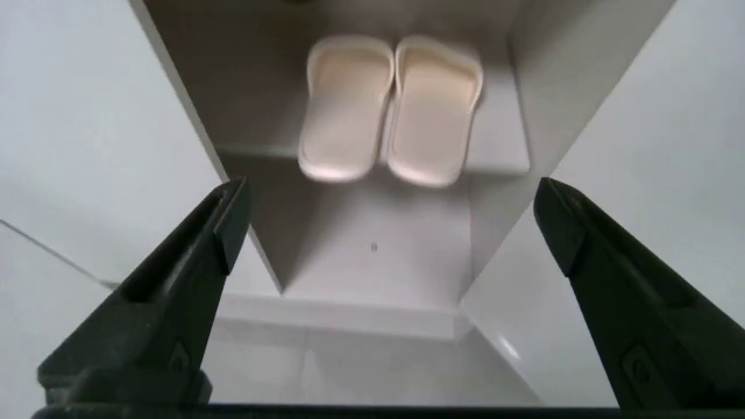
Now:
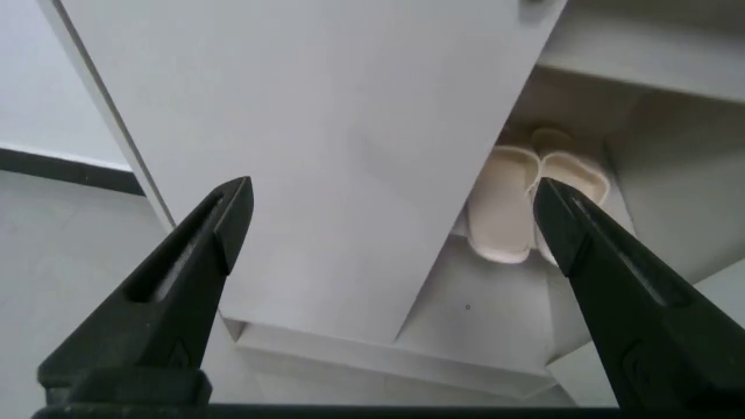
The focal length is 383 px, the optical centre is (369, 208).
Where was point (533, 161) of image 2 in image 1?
[386, 58]
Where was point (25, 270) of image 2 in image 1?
out of view
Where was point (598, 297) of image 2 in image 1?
on the gripper
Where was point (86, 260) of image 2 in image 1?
out of view
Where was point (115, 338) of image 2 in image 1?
on the gripper
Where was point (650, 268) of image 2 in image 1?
on the gripper
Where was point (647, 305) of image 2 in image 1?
on the gripper
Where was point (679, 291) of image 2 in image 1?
on the gripper
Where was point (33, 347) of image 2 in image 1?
out of view
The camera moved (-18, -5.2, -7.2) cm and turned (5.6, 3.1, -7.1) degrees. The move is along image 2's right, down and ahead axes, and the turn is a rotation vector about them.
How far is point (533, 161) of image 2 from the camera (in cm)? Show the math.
Same point in image 1: (386, 58)
Lens distortion: small
Corrected for the turn = (386, 58) rotated by (-5.6, -3.1, 7.1) degrees = (381, 102)
Disparity in x = 381 - 533 = -152 px
Pixels from centre = 381 - 369 = 12 px
Depth = (focal length * move right - pixels from centre * move ahead) / disparity = (383 * (-18) - 12 * (-7.2)) / (-152) = (-6894 - (-86.4)) / (-152) = -6807.6 / (-152) = 44.8 cm
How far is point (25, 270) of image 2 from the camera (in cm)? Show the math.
Same point in image 1: out of view, so can't triangulate
Depth: about 69.9 cm
